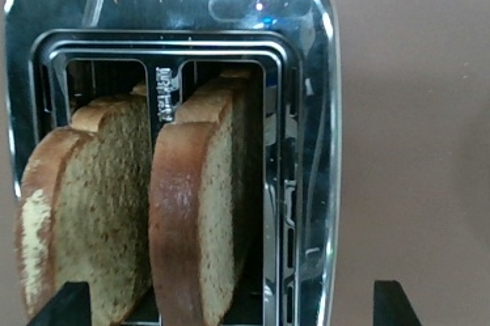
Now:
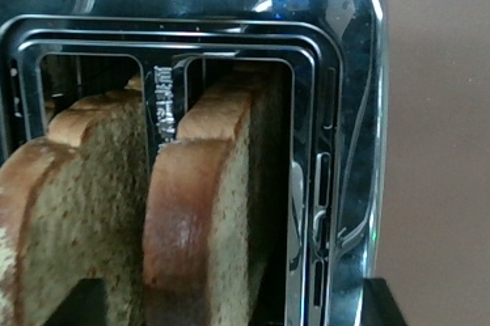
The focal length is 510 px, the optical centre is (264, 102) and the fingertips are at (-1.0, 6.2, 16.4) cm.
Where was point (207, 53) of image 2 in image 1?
[197, 56]
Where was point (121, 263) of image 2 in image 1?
[127, 235]
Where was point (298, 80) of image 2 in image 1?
[268, 77]
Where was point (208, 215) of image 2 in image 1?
[198, 175]
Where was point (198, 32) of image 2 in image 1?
[190, 41]
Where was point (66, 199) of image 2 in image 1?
[86, 172]
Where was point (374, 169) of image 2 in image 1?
[330, 147]
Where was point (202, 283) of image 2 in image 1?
[194, 230]
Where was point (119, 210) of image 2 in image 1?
[127, 189]
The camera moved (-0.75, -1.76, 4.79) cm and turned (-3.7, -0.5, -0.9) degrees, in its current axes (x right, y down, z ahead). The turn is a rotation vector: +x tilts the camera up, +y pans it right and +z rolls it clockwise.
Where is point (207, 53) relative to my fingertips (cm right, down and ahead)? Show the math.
Same point in image 1: (197, 56)
Lens distortion: small
Without the rotation = (197, 56) rotated by (3.7, 0.5, 0.9) degrees = (202, 22)
Shift in y = 22 − 53 = -31 px
Pixels from centre = 22 − 102 = -80 px
Depth = (focal length × move down − pixels from centre × move ahead) ÷ shift = (510 × (-1.76) − (-80) × 4.79) ÷ (-31) = (-897.6 − (-383.2)) ÷ (-31) = -514.4 ÷ (-31) = 16.6 cm
Right of the camera = (x − centre x) × depth ÷ focal length = (207 − 264) × 16.6 ÷ 510 = -1.9 cm
Down from the camera = (y − centre y) × depth ÷ focal length = (53 − 102) × 16.6 ÷ 510 = -1.6 cm
Offset = (right, down, depth) − fingertips = (-1.9, -1.6, 16.6) − (-1.0, 6.2, 16.4) = (-0.9, -7.8, 0.2) cm
Would closing now pinch that exact spot? no
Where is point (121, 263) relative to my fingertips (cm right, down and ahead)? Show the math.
Same point in image 1: (127, 235)
Lens distortion: small
Without the rotation = (127, 235) rotated by (3.7, 0.5, 0.9) degrees = (132, 198)
Shift in y = 198 − 263 = -65 px
Pixels from centre = 198 − 102 = 96 px
Depth = (focal length × move down − pixels from centre × move ahead) ÷ shift = (510 × (-1.76) − 96 × 4.79) ÷ (-65) = (-897.6 − 459.84) ÷ (-65) = -1357.44 ÷ (-65) = 20.9 cm
Right of the camera = (x − centre x) × depth ÷ focal length = (121 − 264) × 20.9 ÷ 510 = -5.9 cm
Down from the camera = (y − centre y) × depth ÷ focal length = (263 − 102) × 20.9 ÷ 510 = 6.6 cm
Offset = (right, down, depth) − fingertips = (-5.9, 6.6, 20.9) − (-1.0, 6.2, 16.4) = (-4.9, 0.4, 4.5) cm
Would closing now pinch that exact spot? no
